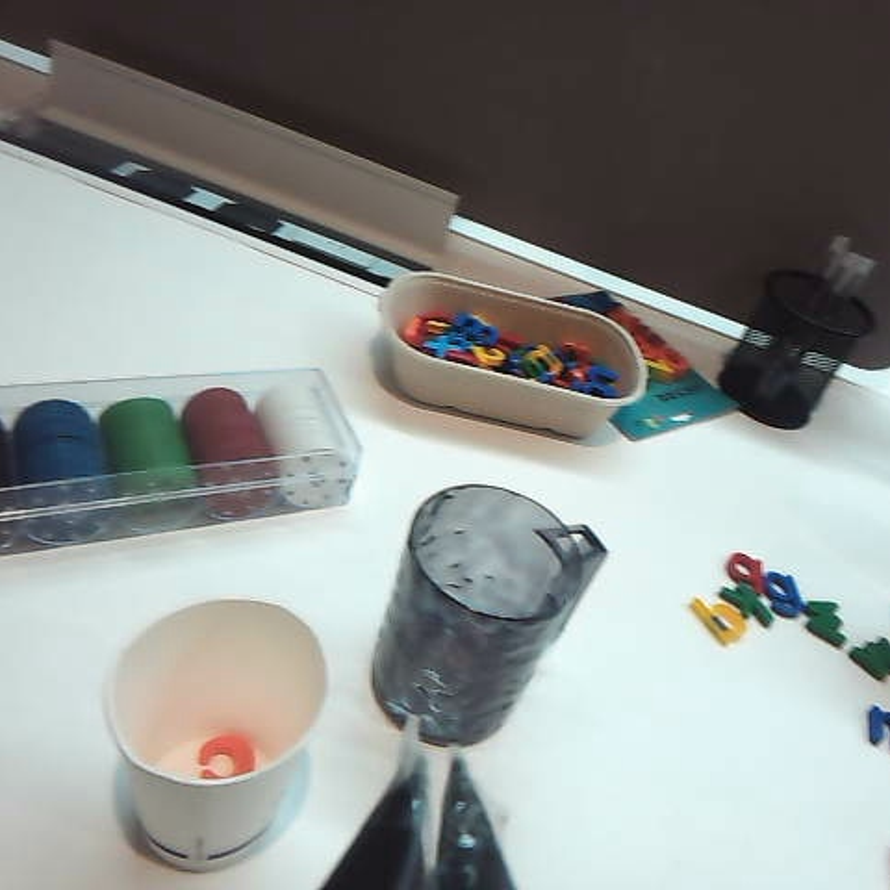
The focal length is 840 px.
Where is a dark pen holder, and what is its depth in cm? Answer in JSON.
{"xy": [805, 329], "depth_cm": 64.2}
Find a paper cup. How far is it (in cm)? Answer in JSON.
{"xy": [232, 668], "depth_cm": 33.2}
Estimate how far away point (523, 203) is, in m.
0.744
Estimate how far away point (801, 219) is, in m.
0.697
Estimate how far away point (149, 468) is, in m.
0.414
